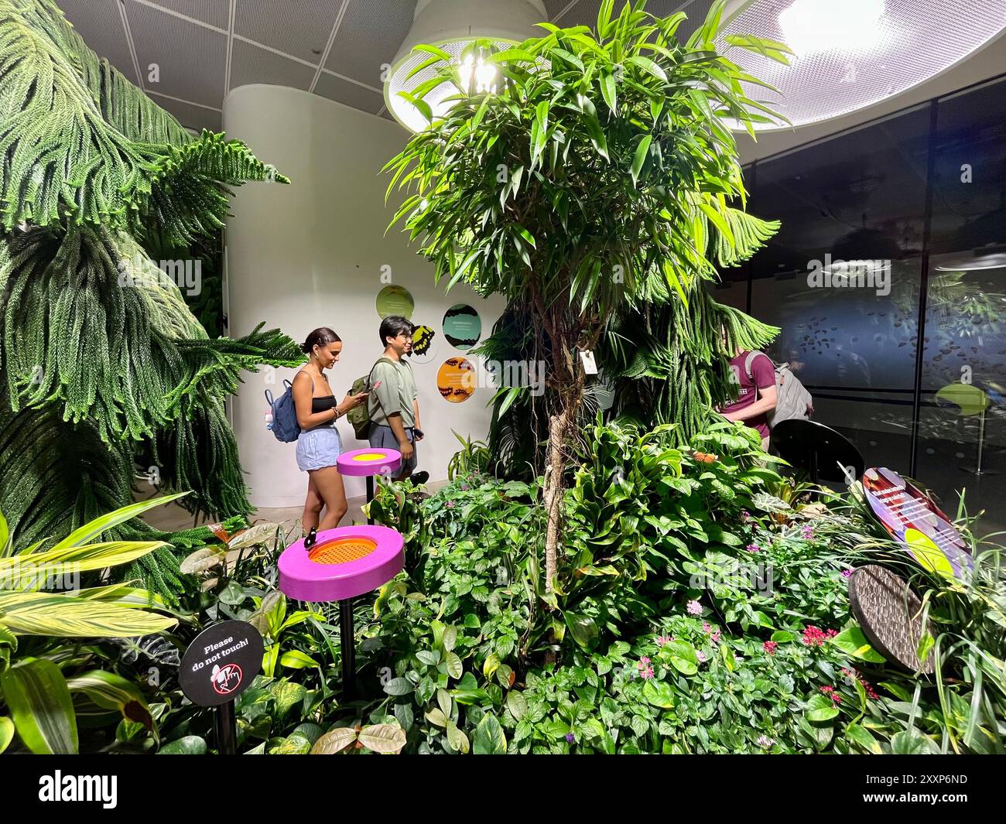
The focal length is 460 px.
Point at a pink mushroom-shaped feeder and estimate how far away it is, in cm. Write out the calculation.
Location: (343, 575)
Edge pixels: (345, 697), (355, 526)
Size in pixels = sqrt((355 - 345)^2 + (697 - 526)^2) = 171 px
True size: about 53.0 cm
Distance from the camera = focal length * true size / size in pixels = 460 * 53.0 / 171 = 142.6 cm
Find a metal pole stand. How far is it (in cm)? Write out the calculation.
Location: (347, 649)
Edge pixels: (345, 599), (351, 699)
Size in pixels = sqrt((351 - 345)^2 + (699 - 599)^2) = 100 px
True size: about 33.1 cm
Distance from the camera = focal length * true size / size in pixels = 460 * 33.1 / 100 = 152.3 cm
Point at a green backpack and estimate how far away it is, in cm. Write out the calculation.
Location: (363, 408)
Edge pixels: (356, 439), (378, 358)
Size in pixels = sqrt((378 - 356)^2 + (439 - 358)^2) = 84 px
True size: about 64.9 cm
Distance from the camera = focal length * true size / size in pixels = 460 * 64.9 / 84 = 355.4 cm
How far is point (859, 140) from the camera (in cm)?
362.0
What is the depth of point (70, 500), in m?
1.444
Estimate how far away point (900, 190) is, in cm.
344.4
